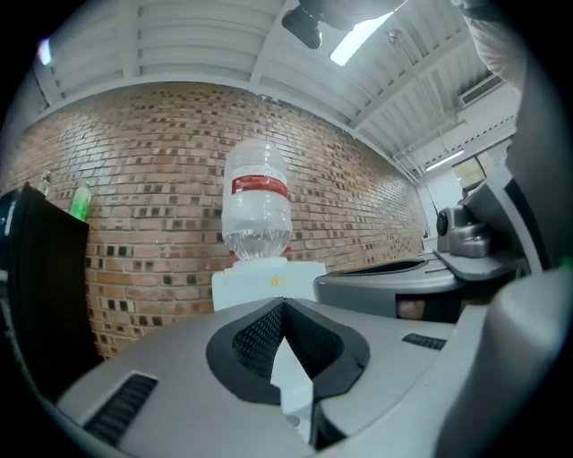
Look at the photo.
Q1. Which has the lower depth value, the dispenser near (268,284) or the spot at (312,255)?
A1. dispenser near (268,284)

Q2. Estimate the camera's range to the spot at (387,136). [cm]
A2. 205.5

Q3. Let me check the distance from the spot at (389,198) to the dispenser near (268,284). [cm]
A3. 205.3

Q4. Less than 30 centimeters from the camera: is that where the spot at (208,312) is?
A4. no

